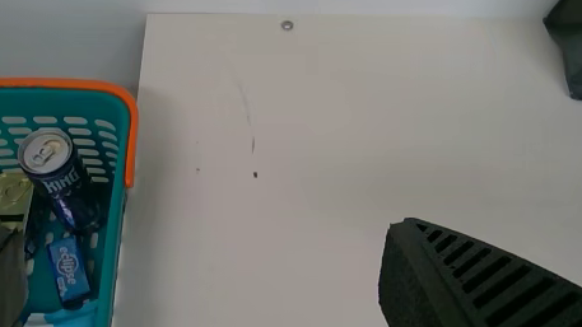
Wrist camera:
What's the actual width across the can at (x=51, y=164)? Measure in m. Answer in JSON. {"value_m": 0.050}
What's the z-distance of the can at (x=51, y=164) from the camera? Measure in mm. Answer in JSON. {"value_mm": 491}
